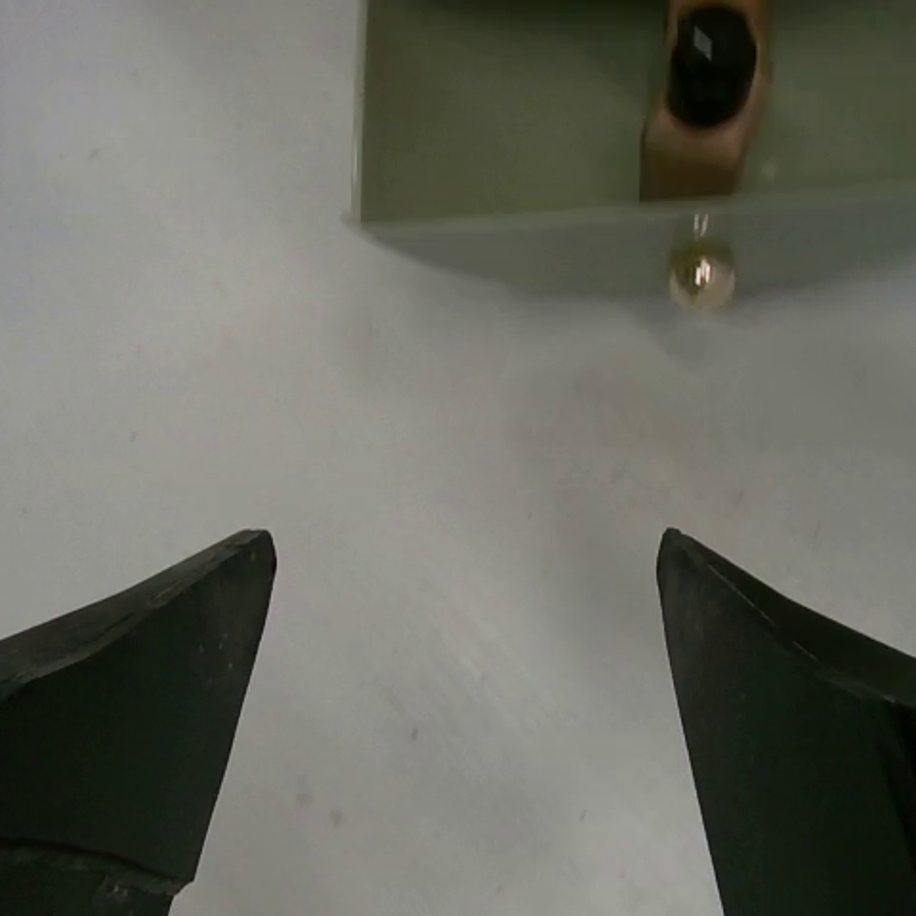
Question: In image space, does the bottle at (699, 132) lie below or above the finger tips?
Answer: Above.

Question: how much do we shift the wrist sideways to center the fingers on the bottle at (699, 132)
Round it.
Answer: Right 7 centimeters.

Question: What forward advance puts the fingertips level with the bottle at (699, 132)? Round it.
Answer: 13 centimeters.

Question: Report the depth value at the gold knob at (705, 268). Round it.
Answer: 24 centimeters.

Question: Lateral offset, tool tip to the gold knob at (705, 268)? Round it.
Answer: Right 7 centimeters.

